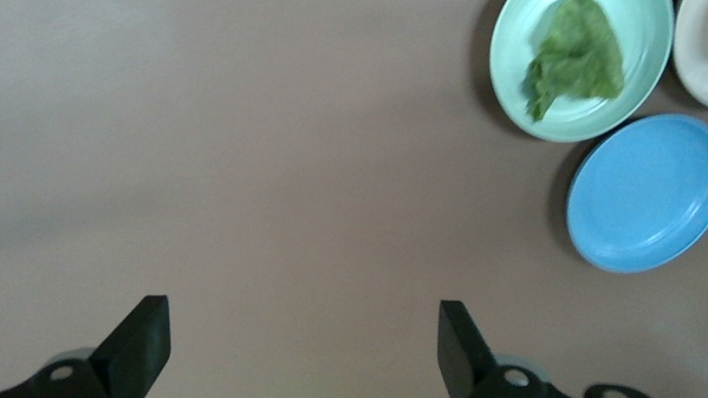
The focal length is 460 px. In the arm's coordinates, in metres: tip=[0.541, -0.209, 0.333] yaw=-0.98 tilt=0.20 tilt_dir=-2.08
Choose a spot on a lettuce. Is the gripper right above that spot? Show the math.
Lettuce: pixel (575, 57)
Spot straight below the gripper: (294, 126)
Gap right in the picture ≈ 0.291 m
Gap up in the picture ≈ 0.065 m
Picture right, in the arm's axes = (cos(yaw), sin(yaw)) = (cos(-0.98), sin(-0.98)) = (0.557, -0.830)
Picture up, in the arm's axes = (-sin(yaw), cos(yaw)) = (0.830, 0.557)
Move = gap right * picture right + gap up * picture up = 0.291 * (0.557, -0.830) + 0.065 * (0.830, 0.557) = (0.216, -0.205) m
Target = tip + move = (0.541, -0.209) + (0.216, -0.205) = (0.757, -0.414) m
Distance to move = sqrt(0.216^2 + (-0.205)^2) = 0.298 m
Lined up (within 0.02 m)? 0.298 >= 0.02, so no
